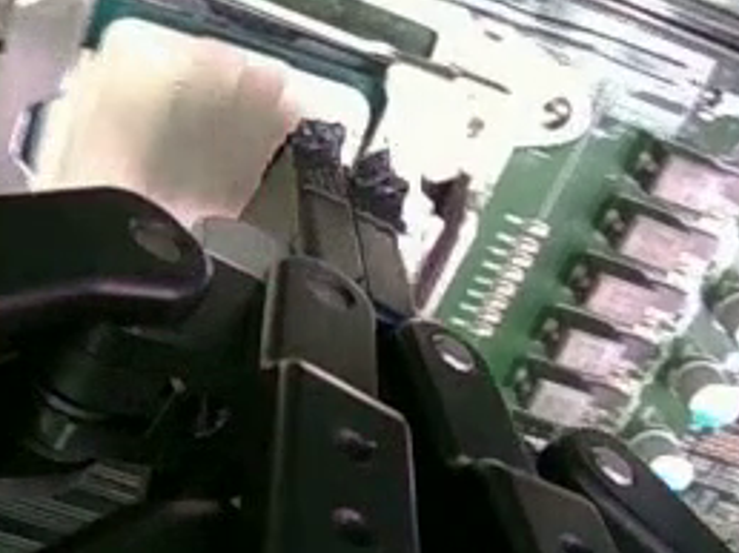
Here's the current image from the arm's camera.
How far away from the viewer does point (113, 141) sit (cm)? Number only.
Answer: 16.0
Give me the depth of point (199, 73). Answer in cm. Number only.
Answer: 15.7
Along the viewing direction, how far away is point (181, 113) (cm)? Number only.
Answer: 16.0
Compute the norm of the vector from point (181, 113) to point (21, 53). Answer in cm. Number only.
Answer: 2.4
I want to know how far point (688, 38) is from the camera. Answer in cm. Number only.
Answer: 16.9
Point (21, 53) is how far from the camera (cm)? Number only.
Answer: 15.4
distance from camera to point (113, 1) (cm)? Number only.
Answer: 15.4
